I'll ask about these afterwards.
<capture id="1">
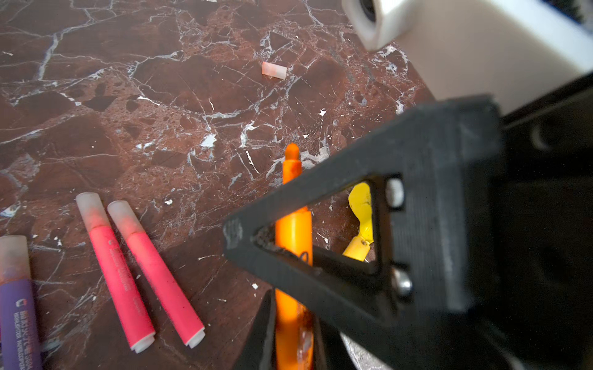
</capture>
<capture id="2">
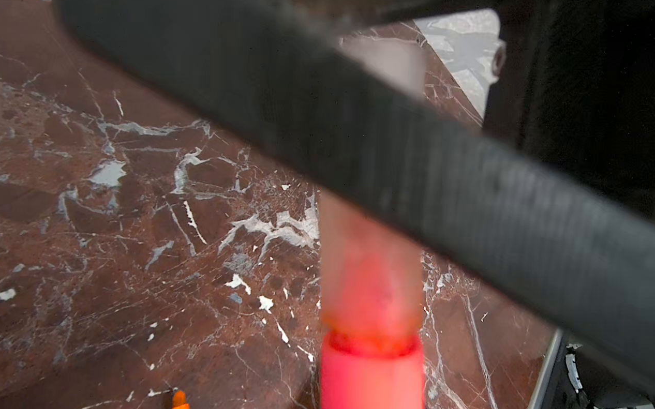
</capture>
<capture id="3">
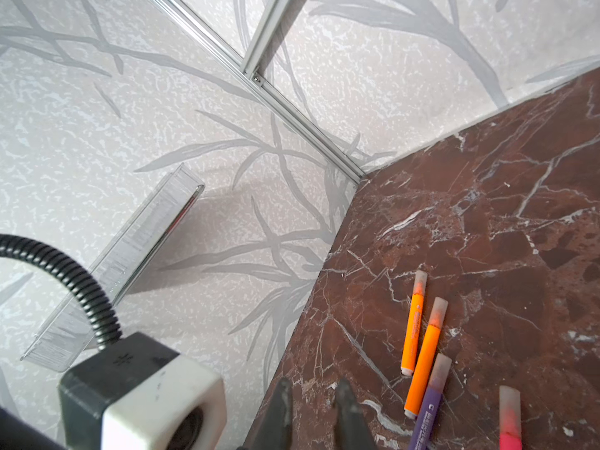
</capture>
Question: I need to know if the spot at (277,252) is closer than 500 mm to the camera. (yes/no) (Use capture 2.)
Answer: yes

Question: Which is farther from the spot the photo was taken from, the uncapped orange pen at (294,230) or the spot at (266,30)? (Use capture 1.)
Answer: the spot at (266,30)

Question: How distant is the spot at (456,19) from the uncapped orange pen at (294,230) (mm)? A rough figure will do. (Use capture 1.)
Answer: 83 mm

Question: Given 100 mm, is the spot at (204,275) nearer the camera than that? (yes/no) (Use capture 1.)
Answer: no

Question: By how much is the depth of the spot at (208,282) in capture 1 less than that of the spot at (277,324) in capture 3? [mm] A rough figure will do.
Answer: 499 mm

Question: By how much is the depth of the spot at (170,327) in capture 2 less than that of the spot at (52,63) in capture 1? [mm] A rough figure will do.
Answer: 35 mm

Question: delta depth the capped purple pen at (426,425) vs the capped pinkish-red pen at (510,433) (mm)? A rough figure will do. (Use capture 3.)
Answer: 58 mm

